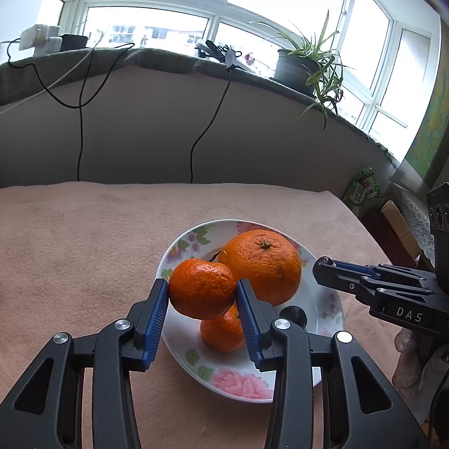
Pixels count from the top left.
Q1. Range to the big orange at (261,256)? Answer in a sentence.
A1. The depth is 15.6 cm.

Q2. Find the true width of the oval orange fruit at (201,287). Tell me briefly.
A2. Something like 3.6 cm.

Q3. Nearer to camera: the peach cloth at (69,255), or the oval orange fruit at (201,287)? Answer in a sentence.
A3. That would be the oval orange fruit.

